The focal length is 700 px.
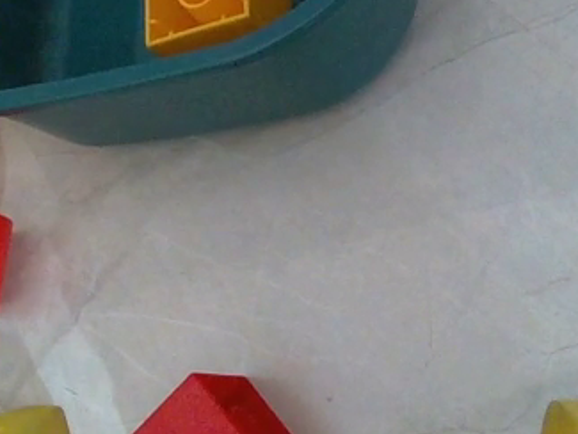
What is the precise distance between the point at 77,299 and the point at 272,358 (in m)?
0.073

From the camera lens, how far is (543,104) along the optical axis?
19.3 centimetres

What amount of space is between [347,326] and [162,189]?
78 mm

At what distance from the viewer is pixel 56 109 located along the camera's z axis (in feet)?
0.617

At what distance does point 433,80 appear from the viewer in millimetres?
207

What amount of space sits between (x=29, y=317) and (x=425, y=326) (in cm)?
13.5

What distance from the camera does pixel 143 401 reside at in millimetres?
216

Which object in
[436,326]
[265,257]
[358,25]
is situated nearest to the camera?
[358,25]

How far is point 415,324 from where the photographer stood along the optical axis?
0.192 meters

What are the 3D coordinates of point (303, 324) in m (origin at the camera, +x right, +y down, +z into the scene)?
(0.004, 0.031, 0.203)

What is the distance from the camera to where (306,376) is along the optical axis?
0.655ft

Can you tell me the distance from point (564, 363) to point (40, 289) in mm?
168

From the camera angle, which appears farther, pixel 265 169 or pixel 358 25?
pixel 265 169

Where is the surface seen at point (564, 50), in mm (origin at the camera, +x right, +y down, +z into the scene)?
(78, -47, 194)

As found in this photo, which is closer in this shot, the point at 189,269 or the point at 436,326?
the point at 436,326

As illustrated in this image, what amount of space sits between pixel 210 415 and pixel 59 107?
0.089 metres

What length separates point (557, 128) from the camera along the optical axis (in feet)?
0.624

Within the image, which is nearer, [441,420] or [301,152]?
[441,420]

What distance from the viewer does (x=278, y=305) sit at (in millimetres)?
208

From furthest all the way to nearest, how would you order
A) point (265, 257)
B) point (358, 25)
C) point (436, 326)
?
point (265, 257) → point (436, 326) → point (358, 25)

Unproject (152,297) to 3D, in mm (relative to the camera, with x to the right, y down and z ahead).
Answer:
(-44, 25, 224)

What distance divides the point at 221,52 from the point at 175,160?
8.4 centimetres

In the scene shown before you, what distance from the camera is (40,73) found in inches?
9.90
